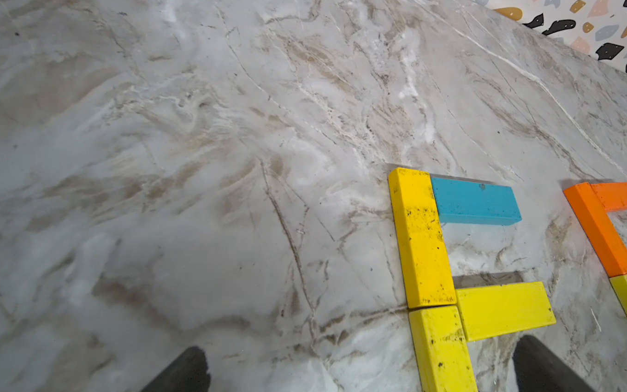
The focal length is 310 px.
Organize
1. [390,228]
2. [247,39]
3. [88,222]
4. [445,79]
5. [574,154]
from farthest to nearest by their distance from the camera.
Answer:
1. [574,154]
2. [445,79]
3. [247,39]
4. [390,228]
5. [88,222]

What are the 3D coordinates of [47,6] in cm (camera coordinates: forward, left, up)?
(19.7, 15.2, 10.4)

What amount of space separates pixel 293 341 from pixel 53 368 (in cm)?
9.7

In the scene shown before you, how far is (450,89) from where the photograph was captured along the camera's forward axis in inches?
11.98

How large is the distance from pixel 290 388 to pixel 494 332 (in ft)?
0.43

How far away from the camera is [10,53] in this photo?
0.591ft

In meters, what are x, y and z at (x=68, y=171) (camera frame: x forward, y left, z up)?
(0.167, 0.118, 0.012)

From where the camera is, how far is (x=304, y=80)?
9.47 inches

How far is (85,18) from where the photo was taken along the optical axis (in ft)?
0.66

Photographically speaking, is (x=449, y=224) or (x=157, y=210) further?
(x=449, y=224)

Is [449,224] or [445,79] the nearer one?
[449,224]

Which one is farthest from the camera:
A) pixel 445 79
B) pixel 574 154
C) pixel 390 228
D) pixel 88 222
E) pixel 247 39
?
pixel 574 154

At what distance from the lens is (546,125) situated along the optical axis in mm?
344

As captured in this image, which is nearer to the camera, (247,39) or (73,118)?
(73,118)

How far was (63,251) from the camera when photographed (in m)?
0.15

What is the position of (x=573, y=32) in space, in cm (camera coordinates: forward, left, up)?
(49.6, -46.7, 27.5)

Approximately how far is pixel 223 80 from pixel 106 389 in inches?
6.56

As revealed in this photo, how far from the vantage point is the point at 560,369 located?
7.3 cm

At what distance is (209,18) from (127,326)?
0.19m

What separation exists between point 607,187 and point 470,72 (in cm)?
19.3

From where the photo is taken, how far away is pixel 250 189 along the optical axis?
19.3 centimetres

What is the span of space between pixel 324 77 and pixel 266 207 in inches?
4.66

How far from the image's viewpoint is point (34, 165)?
16.4 cm
